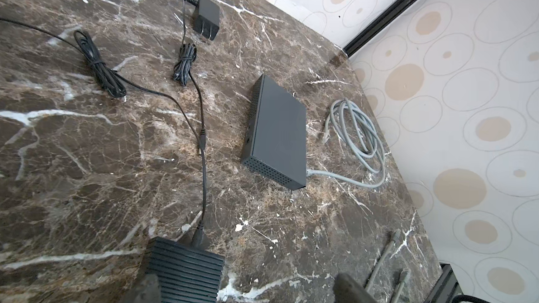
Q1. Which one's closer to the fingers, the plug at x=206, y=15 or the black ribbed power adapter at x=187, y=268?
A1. That's the black ribbed power adapter.

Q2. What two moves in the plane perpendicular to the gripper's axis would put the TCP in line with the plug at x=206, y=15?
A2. The sideways and vertical offset from the gripper's axis to the plug at x=206, y=15 is 5.5 cm to the left and 13.8 cm up.

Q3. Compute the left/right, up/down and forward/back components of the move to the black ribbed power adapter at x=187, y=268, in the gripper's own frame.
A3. Shift 4.8 cm to the left, 6.2 cm down and 6.2 cm forward.

